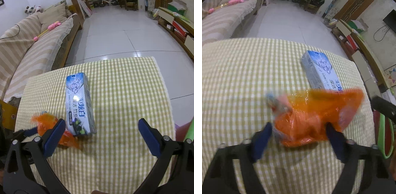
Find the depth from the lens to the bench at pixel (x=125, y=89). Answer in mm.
215
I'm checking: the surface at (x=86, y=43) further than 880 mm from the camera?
yes
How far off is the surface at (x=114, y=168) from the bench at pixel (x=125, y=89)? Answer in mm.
185
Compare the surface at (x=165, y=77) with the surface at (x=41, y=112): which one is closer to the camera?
surface at (x=41, y=112)
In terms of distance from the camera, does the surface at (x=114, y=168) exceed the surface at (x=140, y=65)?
no
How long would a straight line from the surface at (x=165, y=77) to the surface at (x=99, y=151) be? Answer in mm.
825
